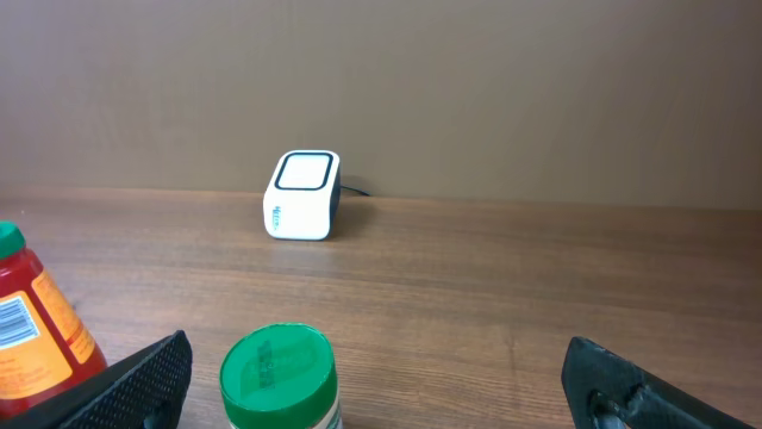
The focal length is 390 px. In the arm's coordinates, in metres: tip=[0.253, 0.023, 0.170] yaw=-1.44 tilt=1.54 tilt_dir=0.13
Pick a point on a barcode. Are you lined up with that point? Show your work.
Barcode: pixel (19, 316)
Where the gripper would land if it went straight down: below the image
Offset right in the image ≈ -0.220 m
Offset up in the image ≈ 0.113 m
Image right, in the arm's axes = (cos(yaw), sin(yaw)) = (cos(-1.44), sin(-1.44)) = (0.130, -0.991)
Image up, in the arm's axes = (-sin(yaw), cos(yaw)) = (0.991, 0.130)
Move = offset right × image right + offset up × image up = -0.220 × (0.130, -0.991) + 0.113 × (0.991, 0.130) = (0.083, 0.233) m
New position = tip + move = (0.253, 0.023) + (0.083, 0.233) = (0.336, 0.256) m
Distance to move = √(0.083² + 0.233²) = 0.247 m
Lined up (within 0.02 m)? 0.247 ≥ 0.02, so no
